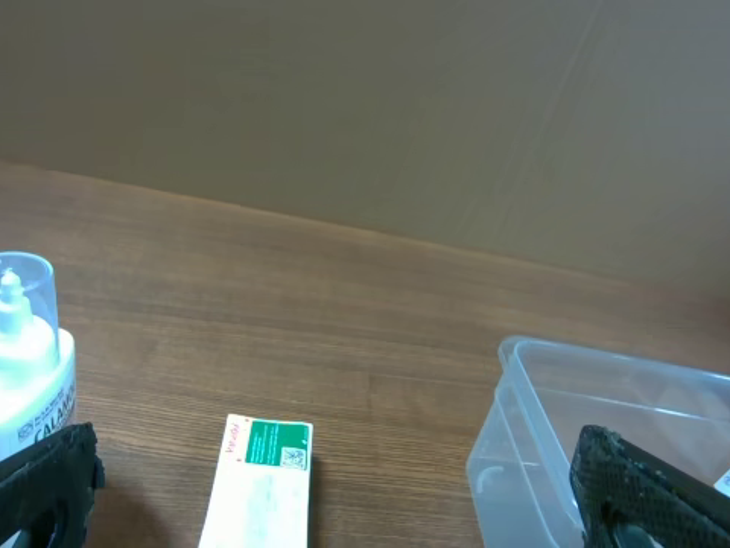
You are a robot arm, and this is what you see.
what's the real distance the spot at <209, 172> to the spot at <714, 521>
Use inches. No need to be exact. 22 inches
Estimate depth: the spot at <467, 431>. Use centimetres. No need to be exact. 36 centimetres
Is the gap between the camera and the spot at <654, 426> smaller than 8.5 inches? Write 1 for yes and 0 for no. 0
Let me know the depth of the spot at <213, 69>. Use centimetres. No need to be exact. 50 centimetres
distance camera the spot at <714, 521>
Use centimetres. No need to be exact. 6 centimetres
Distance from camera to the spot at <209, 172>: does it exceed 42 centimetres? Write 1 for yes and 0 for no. 1
